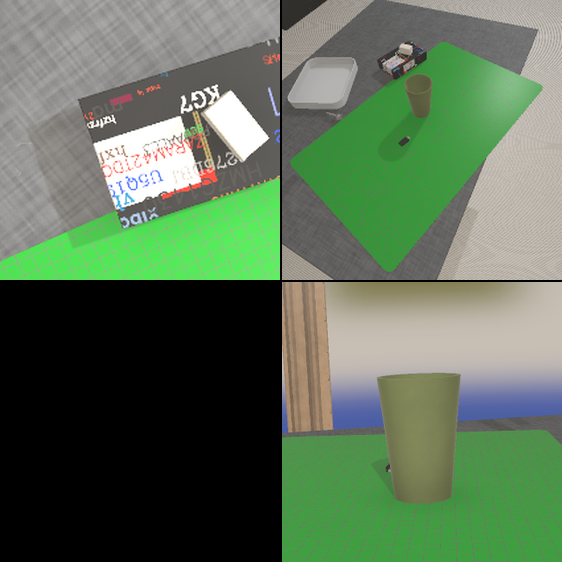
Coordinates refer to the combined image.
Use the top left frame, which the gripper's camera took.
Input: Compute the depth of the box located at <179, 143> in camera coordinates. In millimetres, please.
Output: about 373 millimetres
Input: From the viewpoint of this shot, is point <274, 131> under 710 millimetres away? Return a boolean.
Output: true
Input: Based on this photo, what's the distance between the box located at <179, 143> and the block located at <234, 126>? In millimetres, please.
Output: about 44 millimetres
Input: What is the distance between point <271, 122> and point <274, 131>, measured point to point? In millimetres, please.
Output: about 7 millimetres
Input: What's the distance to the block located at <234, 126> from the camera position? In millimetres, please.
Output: about 348 millimetres
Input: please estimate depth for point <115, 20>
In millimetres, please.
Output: about 410 millimetres
